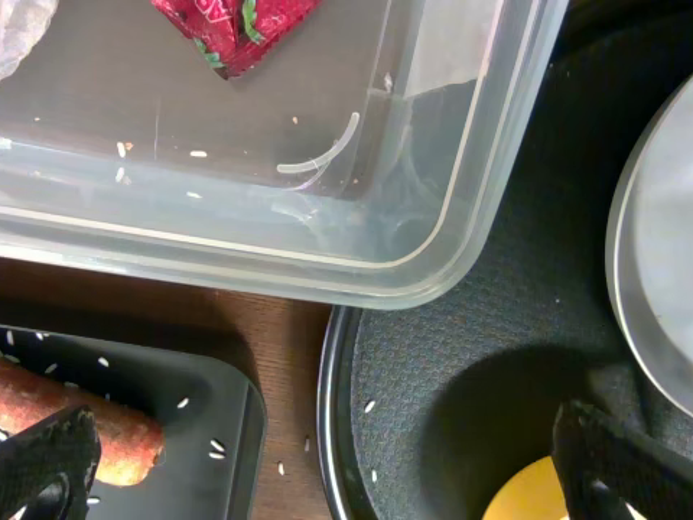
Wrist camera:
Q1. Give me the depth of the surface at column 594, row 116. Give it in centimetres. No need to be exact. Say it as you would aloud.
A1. Twenty centimetres

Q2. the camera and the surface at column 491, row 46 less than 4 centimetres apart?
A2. No

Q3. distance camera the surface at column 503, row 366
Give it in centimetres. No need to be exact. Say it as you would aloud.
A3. Twenty-two centimetres

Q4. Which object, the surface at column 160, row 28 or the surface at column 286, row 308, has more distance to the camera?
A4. The surface at column 286, row 308

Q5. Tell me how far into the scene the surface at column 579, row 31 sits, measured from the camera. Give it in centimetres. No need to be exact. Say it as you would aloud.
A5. Nineteen centimetres

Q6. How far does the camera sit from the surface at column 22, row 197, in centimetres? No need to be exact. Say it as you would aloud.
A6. Eighteen centimetres

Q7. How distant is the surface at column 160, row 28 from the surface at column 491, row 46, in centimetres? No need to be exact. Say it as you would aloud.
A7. Thirteen centimetres

